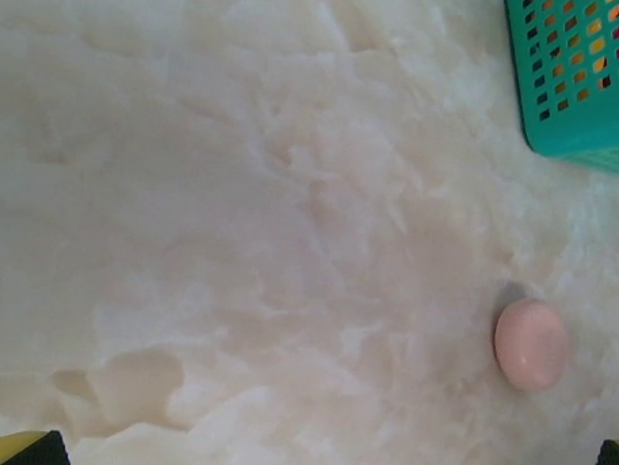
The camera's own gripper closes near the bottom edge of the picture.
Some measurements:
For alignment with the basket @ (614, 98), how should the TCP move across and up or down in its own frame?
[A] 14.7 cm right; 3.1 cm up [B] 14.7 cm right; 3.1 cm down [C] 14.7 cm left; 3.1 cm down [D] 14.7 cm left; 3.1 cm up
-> A
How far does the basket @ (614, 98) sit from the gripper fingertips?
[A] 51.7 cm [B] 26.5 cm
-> B
